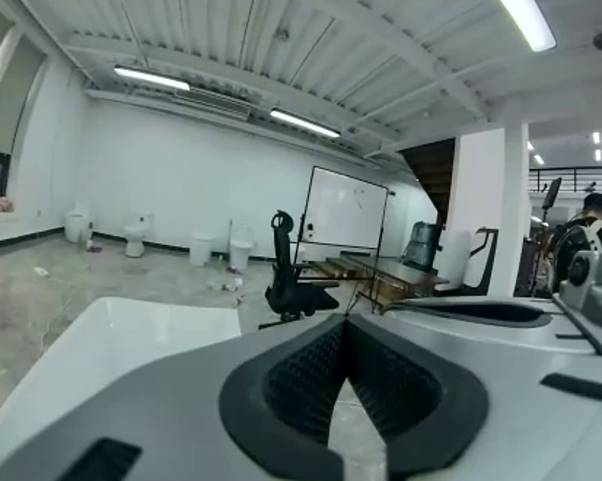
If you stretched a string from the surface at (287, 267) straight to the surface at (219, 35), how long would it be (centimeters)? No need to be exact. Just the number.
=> 257
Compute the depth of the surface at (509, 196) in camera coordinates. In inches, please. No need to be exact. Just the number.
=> 65
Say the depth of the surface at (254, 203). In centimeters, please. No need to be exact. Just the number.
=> 434
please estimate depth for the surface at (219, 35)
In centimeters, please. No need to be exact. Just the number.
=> 180
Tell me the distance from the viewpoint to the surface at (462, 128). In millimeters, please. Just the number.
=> 2163
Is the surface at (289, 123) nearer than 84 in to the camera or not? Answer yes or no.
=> no
